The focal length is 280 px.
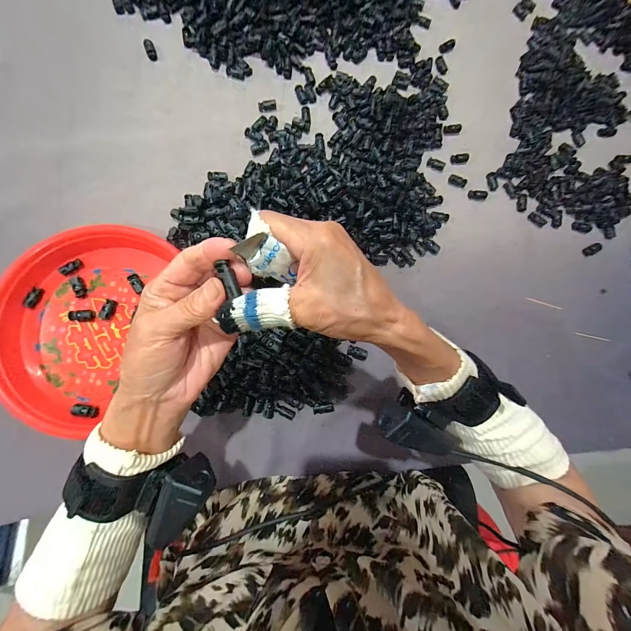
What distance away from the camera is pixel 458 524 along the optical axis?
9.54 inches

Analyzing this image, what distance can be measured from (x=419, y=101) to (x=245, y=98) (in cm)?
27.5

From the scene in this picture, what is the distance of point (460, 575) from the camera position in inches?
8.60

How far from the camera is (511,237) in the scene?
44.2 centimetres

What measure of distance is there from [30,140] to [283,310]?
0.526m

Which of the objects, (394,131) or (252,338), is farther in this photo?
(394,131)

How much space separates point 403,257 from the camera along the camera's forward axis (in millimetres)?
411

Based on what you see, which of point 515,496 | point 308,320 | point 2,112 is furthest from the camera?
point 2,112

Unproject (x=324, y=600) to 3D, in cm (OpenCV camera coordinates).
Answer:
(0.6, 19.6, 19.2)

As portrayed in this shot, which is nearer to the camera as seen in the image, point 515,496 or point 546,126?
point 515,496

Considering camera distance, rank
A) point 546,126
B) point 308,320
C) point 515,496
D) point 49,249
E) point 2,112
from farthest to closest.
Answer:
point 546,126, point 2,112, point 49,249, point 515,496, point 308,320

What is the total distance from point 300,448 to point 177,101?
53.9cm

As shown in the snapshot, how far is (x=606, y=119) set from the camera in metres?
0.483

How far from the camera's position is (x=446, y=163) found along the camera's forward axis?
0.446m

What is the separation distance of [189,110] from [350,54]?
0.910ft

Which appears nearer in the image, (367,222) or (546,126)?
(367,222)

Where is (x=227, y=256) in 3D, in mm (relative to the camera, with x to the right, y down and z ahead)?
(-55, -37, 174)

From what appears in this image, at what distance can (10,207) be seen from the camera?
0.397m

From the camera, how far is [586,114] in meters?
0.475

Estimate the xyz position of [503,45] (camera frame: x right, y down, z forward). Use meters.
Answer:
(0.326, -0.469, 0.487)

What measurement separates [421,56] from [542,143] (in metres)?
0.244

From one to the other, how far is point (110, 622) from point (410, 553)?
234 mm

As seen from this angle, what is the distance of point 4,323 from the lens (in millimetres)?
344
